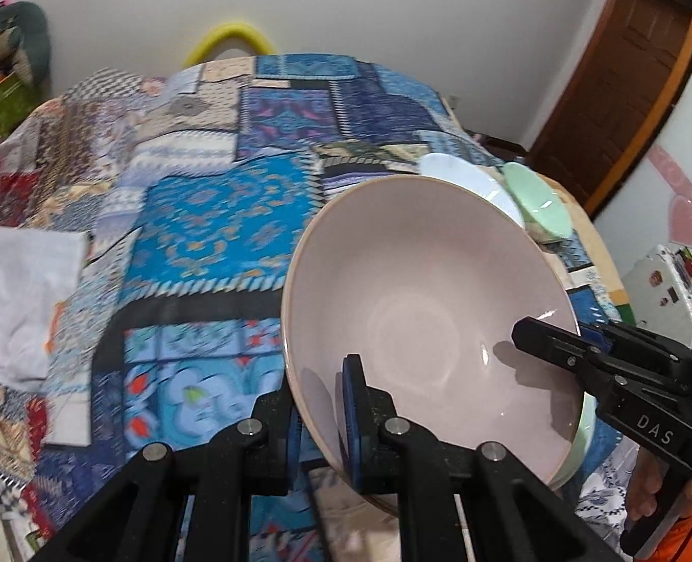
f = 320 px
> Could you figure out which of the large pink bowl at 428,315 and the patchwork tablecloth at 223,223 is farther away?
The patchwork tablecloth is farther.
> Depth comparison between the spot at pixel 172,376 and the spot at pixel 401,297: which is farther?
That would be the spot at pixel 172,376.
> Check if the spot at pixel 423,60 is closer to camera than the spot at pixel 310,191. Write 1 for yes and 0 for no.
0
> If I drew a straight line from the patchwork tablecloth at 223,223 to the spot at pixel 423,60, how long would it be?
My estimate is 166.9 centimetres.
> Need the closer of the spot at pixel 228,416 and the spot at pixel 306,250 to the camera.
The spot at pixel 306,250 is closest.
